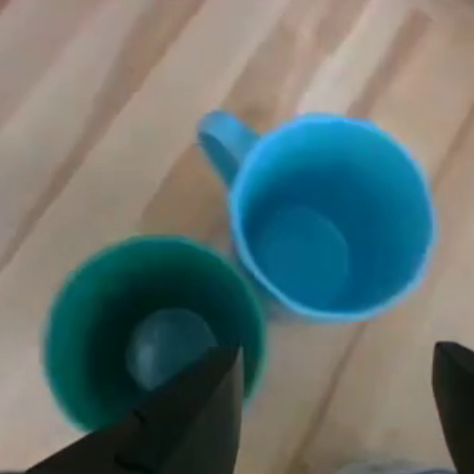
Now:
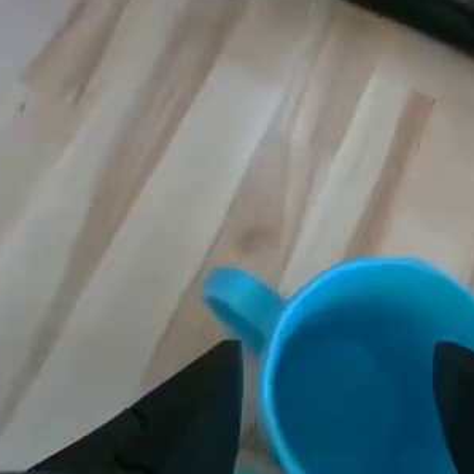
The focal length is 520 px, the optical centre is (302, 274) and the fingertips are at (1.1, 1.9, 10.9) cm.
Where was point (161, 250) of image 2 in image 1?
[172, 110]
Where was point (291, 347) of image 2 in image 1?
[267, 203]
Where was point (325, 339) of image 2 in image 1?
[298, 201]
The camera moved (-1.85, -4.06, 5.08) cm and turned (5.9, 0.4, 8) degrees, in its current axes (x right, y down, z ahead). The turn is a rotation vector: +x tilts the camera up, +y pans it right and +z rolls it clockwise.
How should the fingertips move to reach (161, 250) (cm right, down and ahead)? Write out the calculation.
In image 1: (172, 110)
Lens distortion: small
With the camera's turn undone = (172, 110) rotated by (-5.9, -0.4, -8) degrees = (154, 186)
Disparity in y = 186 − 250 = -64 px
Pixels from centre = 186 − 274 = -88 px
Depth = (focal length × move down − pixels from centre × move ahead) ÷ disparity = (520 × (-4.06) − (-88) × 5.08) ÷ (-64) = (-2111.2 − (-447.04)) ÷ (-64) = -1664.16 ÷ (-64) = 26.0 cm
Right of the camera = (x − centre x) × depth ÷ focal length = (161 − 302) × 26.0 ÷ 520 = -7.0 cm
Down from the camera = (y − centre y) × depth ÷ focal length = (250 − 274) × 26.0 ÷ 520 = -1.2 cm
From the fingertips = (right, down, depth) − fingertips = (-7.0, -1.2, 26.0) − (1.1, 1.9, 10.9) = (-8.1, -3.1, 15.1) cm
Is that point where the fingertips would close? no
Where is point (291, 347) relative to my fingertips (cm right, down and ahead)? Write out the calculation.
In image 1: (267, 203)
Lens distortion: small
With the camera's turn undone = (267, 203) rotated by (-5.9, -0.4, -8) degrees = (258, 263)
Disparity in y = 263 − 347 = -84 px
Pixels from centre = 263 − 274 = -11 px
Depth = (focal length × move down − pixels from centre × move ahead) ÷ disparity = (520 × (-4.06) − (-11) × 5.08) ÷ (-84) = (-2111.2 − (-55.88)) ÷ (-84) = -2055.32 ÷ (-84) = 24.5 cm
Right of the camera = (x − centre x) × depth ÷ focal length = (291 − 302) × 24.5 ÷ 520 = -0.5 cm
Down from the camera = (y − centre y) × depth ÷ focal length = (347 − 274) × 24.5 ÷ 520 = 3.4 cm
From the fingertips = (right, down, depth) − fingertips = (-0.5, 3.4, 24.5) − (1.1, 1.9, 10.9) = (-1.6, 1.5, 13.6) cm
Is that point where the fingertips would close? no
